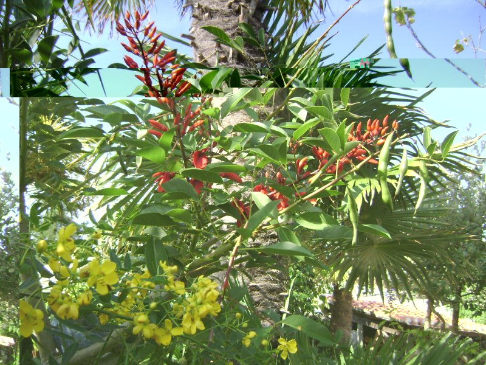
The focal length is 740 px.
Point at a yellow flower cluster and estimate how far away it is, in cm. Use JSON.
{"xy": [71, 272], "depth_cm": 114.3}
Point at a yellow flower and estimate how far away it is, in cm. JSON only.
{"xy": [66, 243], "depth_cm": 113.4}
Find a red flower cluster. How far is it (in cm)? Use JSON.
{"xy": [152, 53], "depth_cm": 149.5}
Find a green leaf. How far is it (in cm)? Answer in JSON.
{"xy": [310, 328], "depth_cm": 130.2}
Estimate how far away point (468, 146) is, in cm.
153.1
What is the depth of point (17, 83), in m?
1.545
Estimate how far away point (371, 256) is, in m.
1.643
